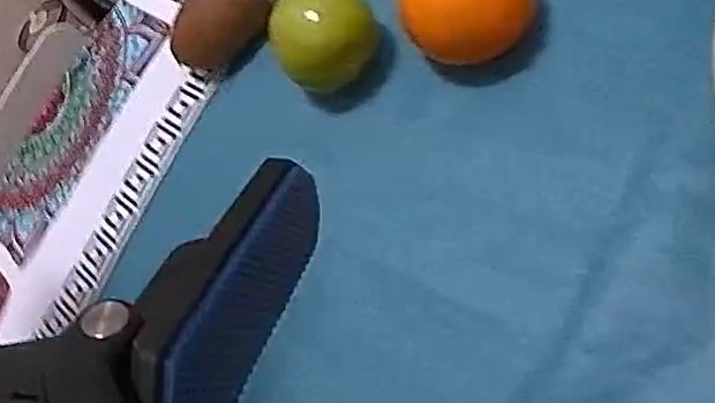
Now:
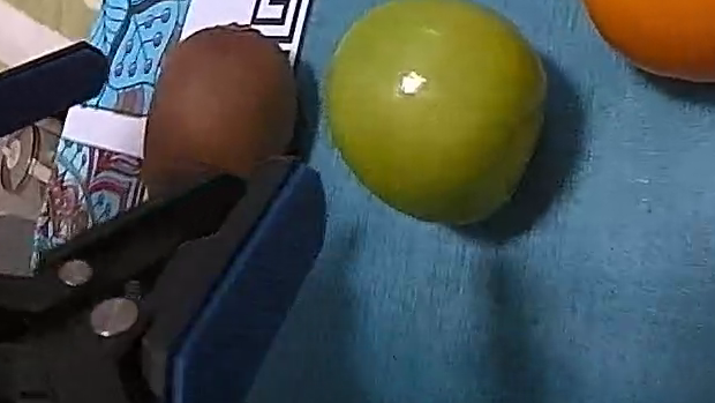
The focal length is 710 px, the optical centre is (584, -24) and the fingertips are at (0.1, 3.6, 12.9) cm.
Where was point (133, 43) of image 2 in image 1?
out of view
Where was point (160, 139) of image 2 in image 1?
[186, 17]
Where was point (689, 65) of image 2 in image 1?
[430, 48]
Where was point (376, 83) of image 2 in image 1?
[295, 9]
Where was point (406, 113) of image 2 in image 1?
[301, 25]
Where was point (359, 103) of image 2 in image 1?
[285, 16]
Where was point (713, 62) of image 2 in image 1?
[444, 54]
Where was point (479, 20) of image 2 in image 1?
out of view
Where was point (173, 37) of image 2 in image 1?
out of view
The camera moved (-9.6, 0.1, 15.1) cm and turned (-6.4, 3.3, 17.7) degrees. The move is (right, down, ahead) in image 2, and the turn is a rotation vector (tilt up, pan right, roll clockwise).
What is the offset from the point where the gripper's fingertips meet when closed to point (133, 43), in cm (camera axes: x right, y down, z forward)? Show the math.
Match in image 1: out of view, so can't triangulate
Depth by eye ≈ 24.2 cm
Right of the camera ≈ -18.1 cm
Down from the camera ≈ 2.7 cm
From the fingertips = (right, down, depth) − fingertips = (-18.1, 2.7, 24.2) − (0.1, 3.6, 12.9) = (-18.2, -0.9, 11.3) cm
Between the fingers? no
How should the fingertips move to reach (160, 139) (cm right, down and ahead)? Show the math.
Match in image 1: (186, 17)
Lens distortion: too large to triangulate
Depth by eye ≈ 17.3 cm
Right of the camera ≈ -12.1 cm
Down from the camera ≈ 4.6 cm
From the fingertips = (right, down, depth) − fingertips = (-12.1, 4.6, 17.3) − (0.1, 3.6, 12.9) = (-12.2, 1.0, 4.4) cm
Between the fingers? no
